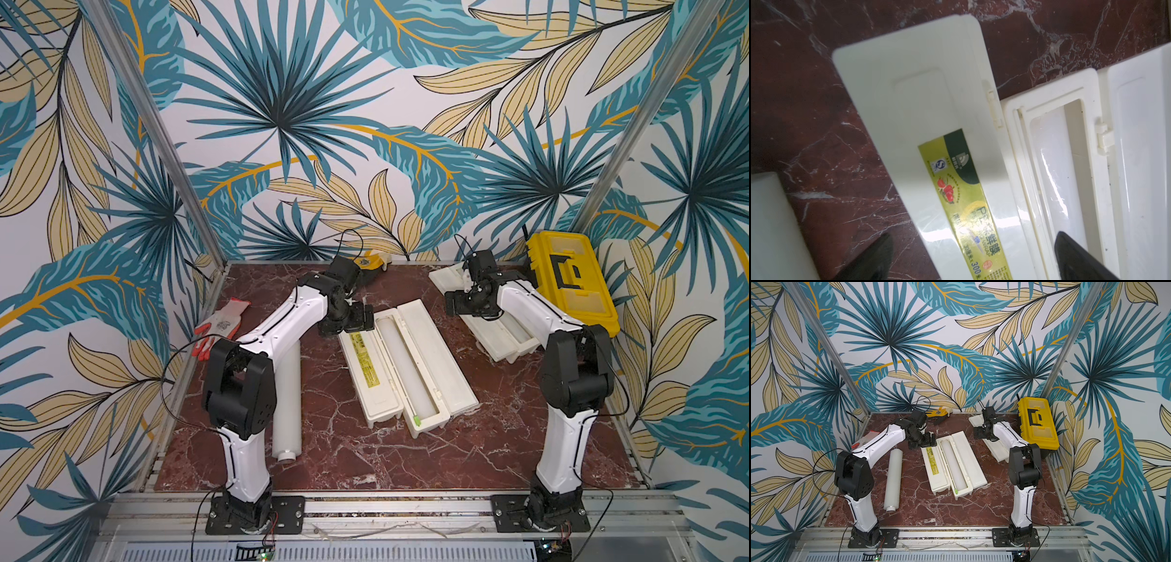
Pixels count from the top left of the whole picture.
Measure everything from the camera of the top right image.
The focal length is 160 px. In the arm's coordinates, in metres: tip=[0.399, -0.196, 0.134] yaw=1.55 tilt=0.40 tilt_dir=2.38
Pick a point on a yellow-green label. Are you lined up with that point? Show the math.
Yellow-green label: at (942, 152)
Where the gripper would land: (963, 214)
Gap right in the image ~ -0.013 m
Gap up in the image ~ 0.044 m
Image right, in the arm's axes = (cos(yaw), sin(yaw)) = (cos(1.55), sin(1.55)) = (0.021, 1.000)
Image up, in the arm's axes = (-sin(yaw), cos(yaw)) = (-1.000, 0.021)
Move = gap right * image right + gap up * image up = -0.013 * (0.021, 1.000) + 0.044 * (-1.000, 0.021) = (-0.044, -0.012) m
Target = tip + move = (0.399, -0.196) + (-0.044, -0.012) = (0.355, -0.208) m
Length of the move = sqrt((-0.044)**2 + (-0.012)**2) = 0.046 m
Lined up (within 0.02 m)? 0.046 >= 0.02, so no
